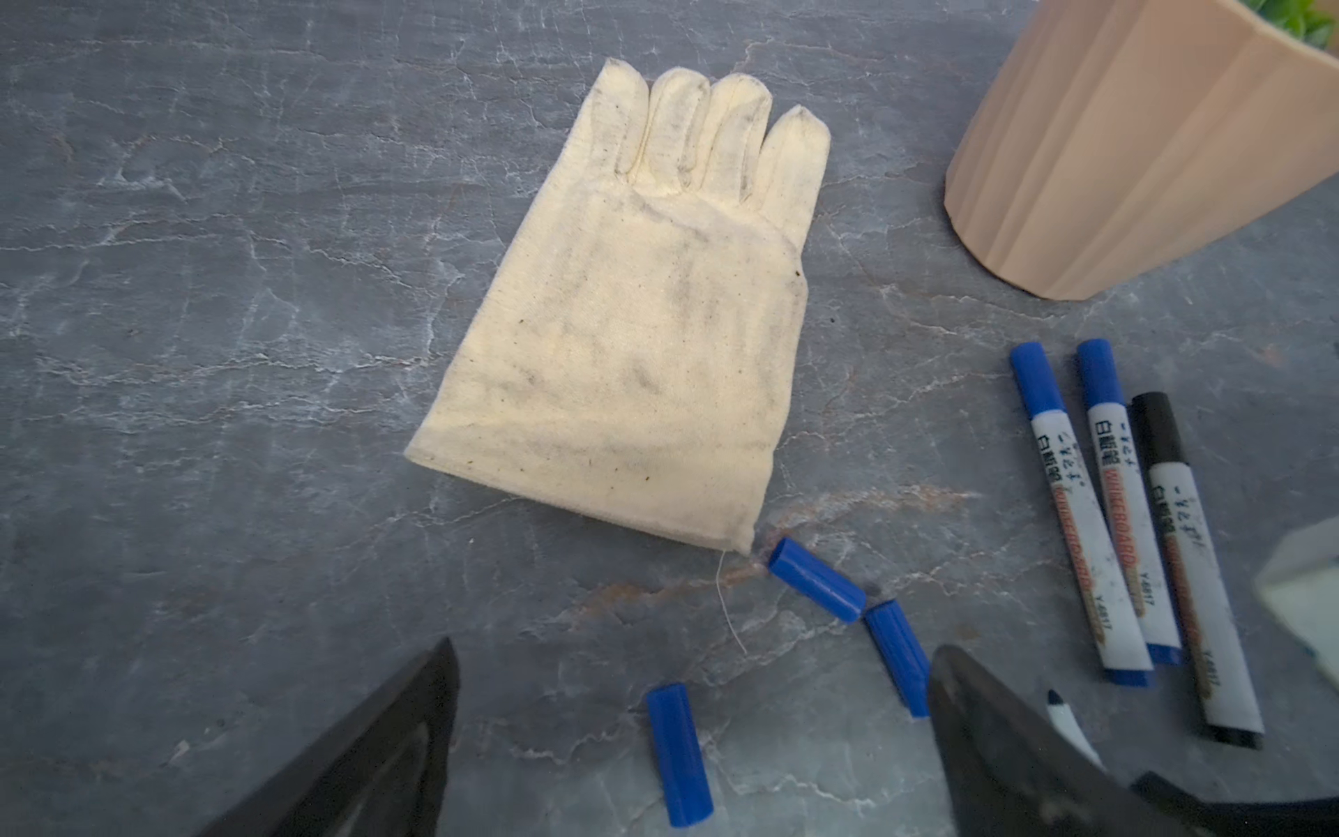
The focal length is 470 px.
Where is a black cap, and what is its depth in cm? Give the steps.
Location: (1151, 408)
Opposite edges: (1145, 393), (1164, 462)
Span in the image = sqrt((1164 - 1145)^2 + (462 - 393)^2) = 72 px
Actual span: about 3.2 cm
Depth = focal length * actual span / span in the image = 470 * 3.2 / 72 = 20.9 cm
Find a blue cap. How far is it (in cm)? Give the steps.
Location: (792, 565)
Opposite edges: (774, 551), (862, 611)
Span in the image = sqrt((862 - 774)^2 + (611 - 551)^2) = 107 px
Actual span: about 3.6 cm
Depth = focal length * actual span / span in the image = 470 * 3.6 / 107 = 15.8 cm
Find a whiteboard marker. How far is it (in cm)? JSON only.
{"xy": [1109, 423], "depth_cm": 21.7}
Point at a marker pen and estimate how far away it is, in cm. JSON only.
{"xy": [1113, 620], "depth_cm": 18.1}
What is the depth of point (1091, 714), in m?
0.177
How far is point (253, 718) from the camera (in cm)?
14.3
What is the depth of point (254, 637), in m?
0.150
